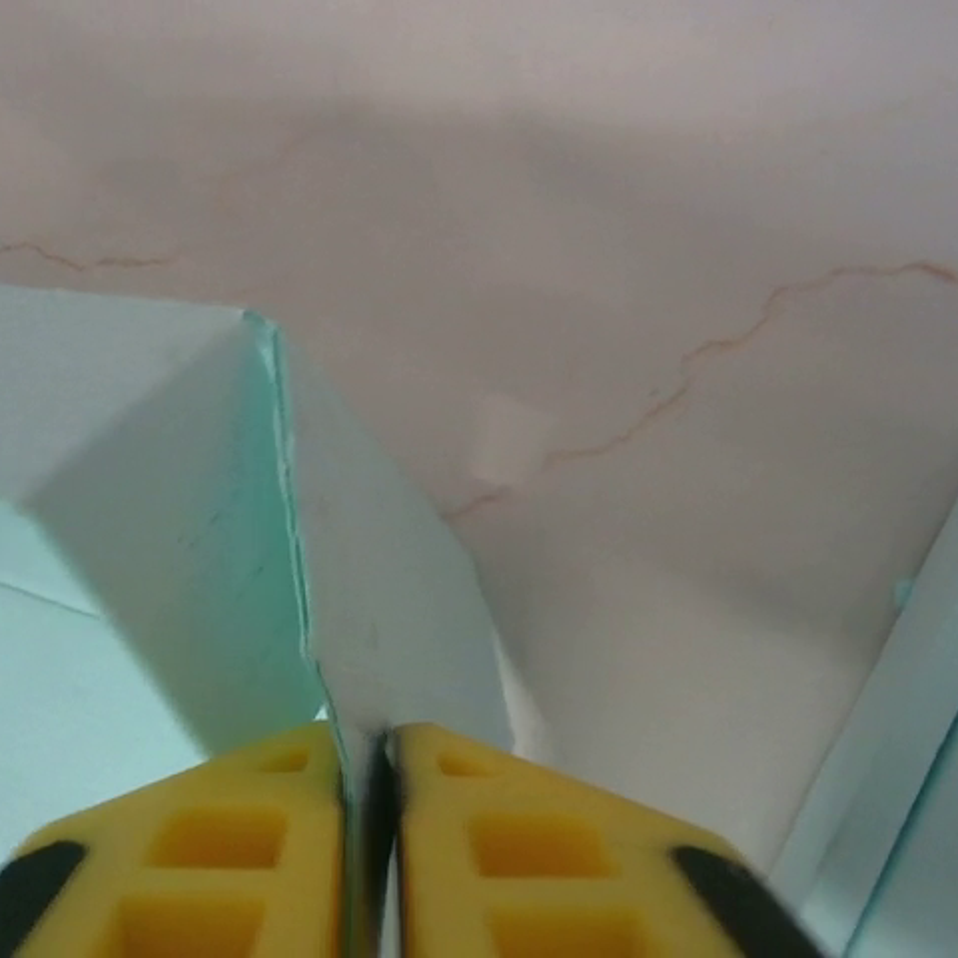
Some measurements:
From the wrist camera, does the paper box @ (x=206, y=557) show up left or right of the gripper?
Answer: Left
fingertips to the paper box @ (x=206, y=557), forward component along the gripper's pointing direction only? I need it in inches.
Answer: ~0.4 inches
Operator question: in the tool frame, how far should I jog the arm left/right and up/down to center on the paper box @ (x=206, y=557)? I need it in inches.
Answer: Left: 0.8 inches, then up: 0.8 inches
